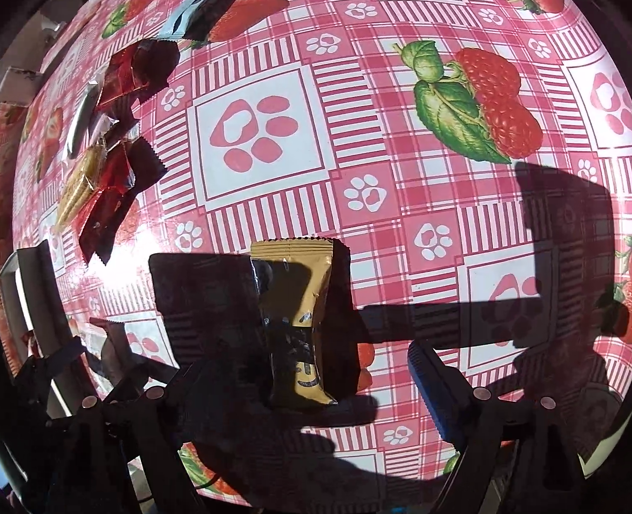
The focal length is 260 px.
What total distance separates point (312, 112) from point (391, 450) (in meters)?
0.259

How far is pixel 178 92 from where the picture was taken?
0.148m

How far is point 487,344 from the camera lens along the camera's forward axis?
0.464 feet

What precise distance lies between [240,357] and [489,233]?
0.188 m

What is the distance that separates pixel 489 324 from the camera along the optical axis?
0.459 feet

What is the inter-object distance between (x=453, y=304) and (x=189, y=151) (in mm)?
203

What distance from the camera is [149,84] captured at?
14.7 cm

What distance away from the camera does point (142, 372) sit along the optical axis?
0.187 metres

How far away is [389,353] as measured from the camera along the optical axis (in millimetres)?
153

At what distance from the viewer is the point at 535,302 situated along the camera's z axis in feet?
0.430

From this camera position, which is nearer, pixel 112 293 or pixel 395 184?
pixel 395 184

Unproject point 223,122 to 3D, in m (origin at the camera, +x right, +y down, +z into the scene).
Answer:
(-0.062, -0.091, 0.148)

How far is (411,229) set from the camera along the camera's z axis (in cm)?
14.2

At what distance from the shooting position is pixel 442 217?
138 millimetres

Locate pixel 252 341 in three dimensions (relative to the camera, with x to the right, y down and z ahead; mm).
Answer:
(-44, 58, 166)

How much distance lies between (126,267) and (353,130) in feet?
0.670

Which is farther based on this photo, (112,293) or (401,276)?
(112,293)

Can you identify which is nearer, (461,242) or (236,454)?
(461,242)

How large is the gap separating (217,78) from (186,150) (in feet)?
0.192

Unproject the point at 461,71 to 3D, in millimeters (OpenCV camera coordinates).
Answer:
(97, -128, 118)

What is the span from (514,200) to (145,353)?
31.7 centimetres
